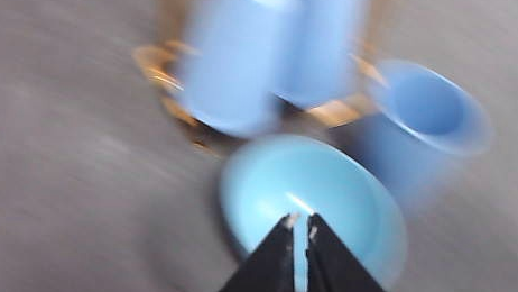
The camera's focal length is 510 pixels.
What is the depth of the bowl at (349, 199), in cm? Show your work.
Real size: about 16.9 cm
Opposite edges: (226, 162), (398, 273)
Apparent size = sqrt((398 - 226)^2 + (273 - 162)^2) = 205 px
Distance = focal length * real size / apparent size = 510 * 16.9 / 205 = 42.0 cm
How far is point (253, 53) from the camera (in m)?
0.37
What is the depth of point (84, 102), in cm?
45.4
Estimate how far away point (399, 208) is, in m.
0.45
